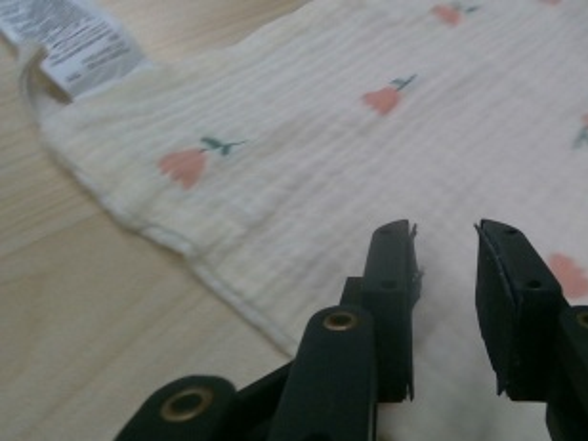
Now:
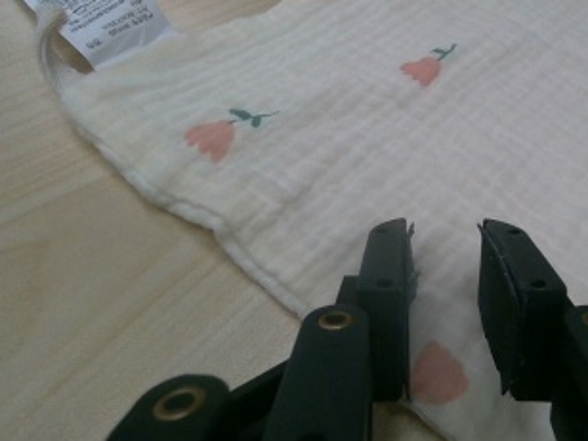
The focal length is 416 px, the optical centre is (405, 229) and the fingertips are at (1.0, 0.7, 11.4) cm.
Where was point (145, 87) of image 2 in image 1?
[121, 118]
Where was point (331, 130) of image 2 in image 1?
[295, 158]
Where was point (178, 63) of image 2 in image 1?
[153, 94]
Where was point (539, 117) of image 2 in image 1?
[490, 144]
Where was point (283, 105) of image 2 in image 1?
[251, 134]
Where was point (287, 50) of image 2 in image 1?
[257, 80]
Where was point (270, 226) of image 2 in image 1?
[235, 249]
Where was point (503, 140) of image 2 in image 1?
[454, 165]
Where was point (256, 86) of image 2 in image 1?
[227, 116]
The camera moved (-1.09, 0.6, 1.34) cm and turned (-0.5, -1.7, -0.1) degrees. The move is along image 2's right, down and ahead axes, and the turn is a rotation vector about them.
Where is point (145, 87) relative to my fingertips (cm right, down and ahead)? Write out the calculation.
Same point in image 1: (121, 118)
Lens distortion: small
Without the rotation = (121, 118) rotated by (0.5, 1.7, 0.1) degrees = (138, 116)
Parallax in y = 116 - 87 = 29 px
Pixels from centre = 116 - 229 = -113 px
Depth = (focal length · move down - pixels from centre · move ahead) / parallax = (416 · 0.6 - (-113) · 1.34) / 29 = (249.6 - (-151.42)) / 29 = 401.02 / 29 = 13.8 cm
Right of the camera = (x - centre x) · depth / focal length = (145 - 405) · 13.8 / 416 = -8.6 cm
Down from the camera = (y - centre y) · depth / focal length = (87 - 229) · 13.8 / 416 = -4.7 cm
From the fingertips = (right, down, depth) - fingertips = (-8.6, -4.7, 13.8) - (1.0, 0.7, 11.4) = (-9.6, -5.4, 2.4) cm
Between the fingers? no
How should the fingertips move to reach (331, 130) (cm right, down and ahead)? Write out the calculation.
Same point in image 1: (295, 158)
Lens distortion: small
Without the rotation = (295, 158) rotated by (0.5, 1.7, 0.1) degrees = (308, 155)
Parallax in y = 155 - 130 = 25 px
Pixels from centre = 155 - 229 = -74 px
Depth = (focal length · move down - pixels from centre · move ahead) / parallax = (416 · 0.6 - (-74) · 1.34) / 25 = (249.6 - (-99.16)) / 25 = 348.76 / 25 = 14.0 cm
Right of the camera = (x - centre x) · depth / focal length = (331 - 405) · 14.0 / 416 = -2.5 cm
Down from the camera = (y - centre y) · depth / focal length = (130 - 229) · 14.0 / 416 = -3.3 cm
From the fingertips = (right, down, depth) - fingertips = (-2.5, -3.3, 14.0) - (1.0, 0.7, 11.4) = (-3.5, -4.0, 2.6) cm
Between the fingers? no
